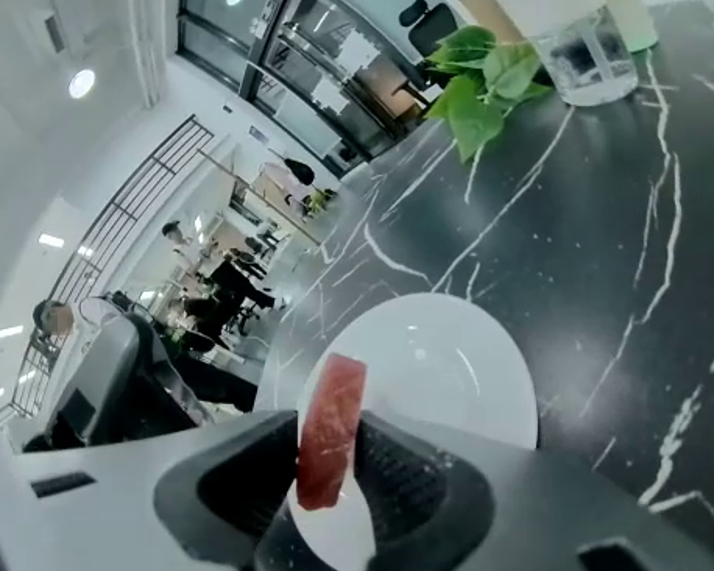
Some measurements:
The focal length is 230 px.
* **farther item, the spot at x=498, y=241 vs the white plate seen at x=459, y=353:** spot at x=498, y=241
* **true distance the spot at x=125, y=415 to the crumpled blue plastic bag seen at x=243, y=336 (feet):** Not in the image.
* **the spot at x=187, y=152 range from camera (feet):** 11.8
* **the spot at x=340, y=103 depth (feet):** 10.5
